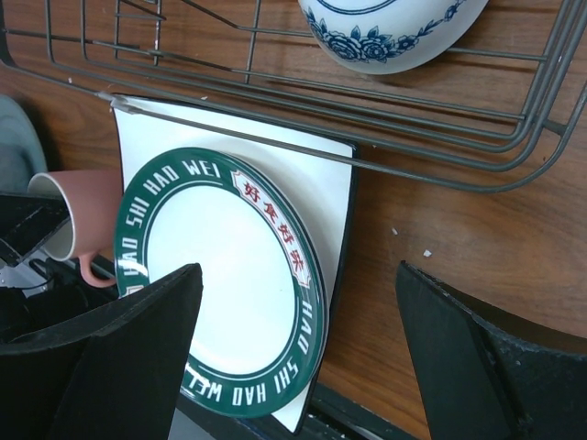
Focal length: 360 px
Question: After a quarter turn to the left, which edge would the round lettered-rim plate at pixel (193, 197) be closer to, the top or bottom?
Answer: bottom

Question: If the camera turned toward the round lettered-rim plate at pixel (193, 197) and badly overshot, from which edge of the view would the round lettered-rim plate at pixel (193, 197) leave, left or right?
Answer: right

